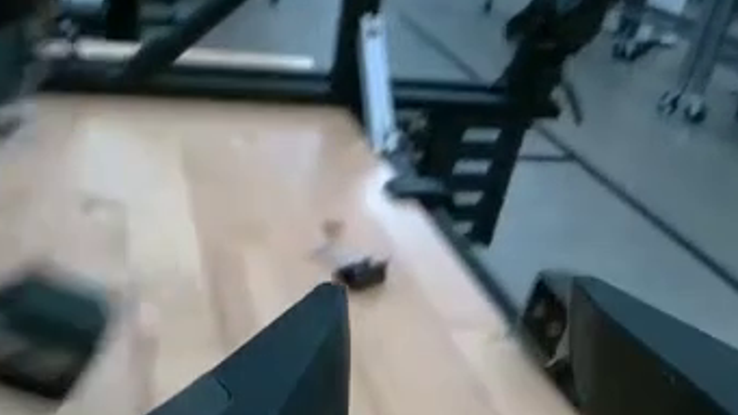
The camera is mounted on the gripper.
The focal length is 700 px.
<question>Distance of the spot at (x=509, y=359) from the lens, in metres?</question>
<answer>The spot at (x=509, y=359) sits about 0.430 metres away.</answer>
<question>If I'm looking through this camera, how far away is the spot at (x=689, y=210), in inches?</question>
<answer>111.7 inches, roughly.</answer>
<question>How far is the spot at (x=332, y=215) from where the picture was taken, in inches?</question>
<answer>Estimated at 22.0 inches.</answer>
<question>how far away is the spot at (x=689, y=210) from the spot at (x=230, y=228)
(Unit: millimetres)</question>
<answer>Roughly 2721 millimetres.</answer>
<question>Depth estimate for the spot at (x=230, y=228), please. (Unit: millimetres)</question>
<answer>I'd say 513 millimetres.</answer>
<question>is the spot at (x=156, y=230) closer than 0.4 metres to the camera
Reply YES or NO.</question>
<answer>NO</answer>
